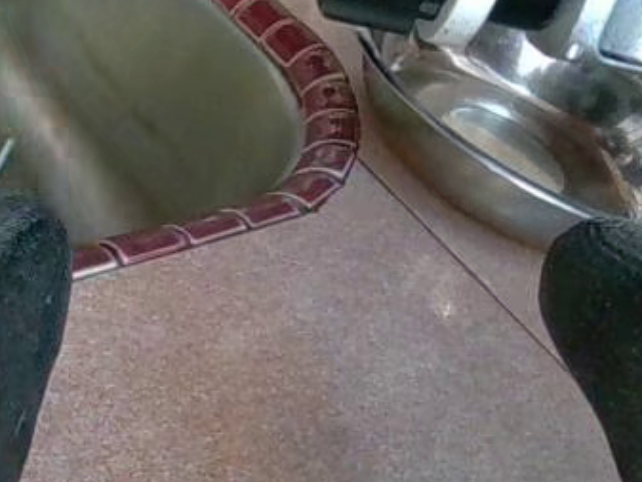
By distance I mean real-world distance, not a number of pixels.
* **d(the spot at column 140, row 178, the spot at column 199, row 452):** 0.24 m.
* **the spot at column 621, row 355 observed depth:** 0.09 m.
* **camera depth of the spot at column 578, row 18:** 0.22 m.
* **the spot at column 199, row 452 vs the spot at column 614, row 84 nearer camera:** The spot at column 199, row 452.
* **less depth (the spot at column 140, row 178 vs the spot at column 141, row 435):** The spot at column 141, row 435.
